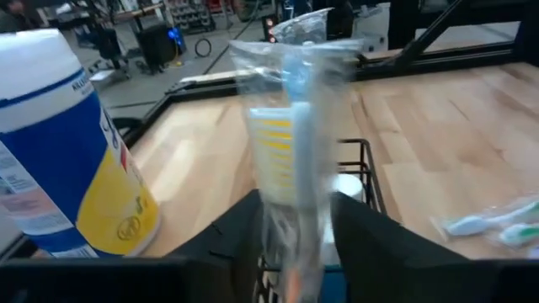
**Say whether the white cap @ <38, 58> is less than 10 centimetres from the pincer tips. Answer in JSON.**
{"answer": false}

